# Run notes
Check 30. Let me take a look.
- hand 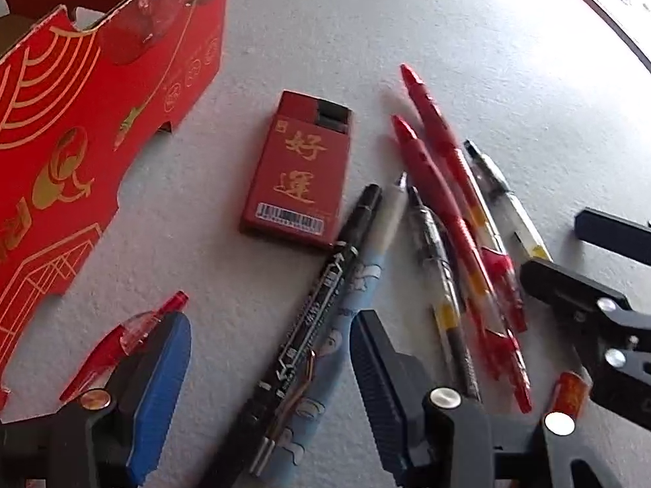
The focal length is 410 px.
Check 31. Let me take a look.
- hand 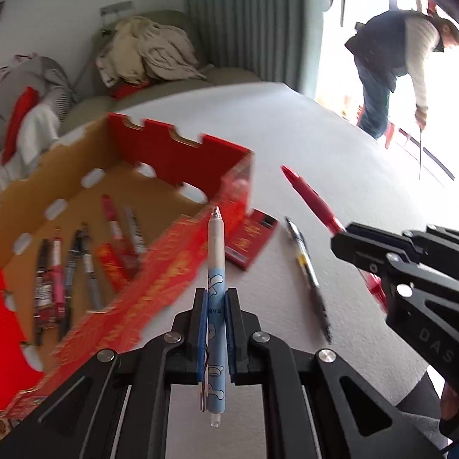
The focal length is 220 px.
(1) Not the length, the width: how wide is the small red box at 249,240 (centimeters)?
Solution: 3.3 cm
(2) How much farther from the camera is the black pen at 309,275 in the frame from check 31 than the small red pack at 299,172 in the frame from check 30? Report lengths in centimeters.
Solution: 4.2 cm
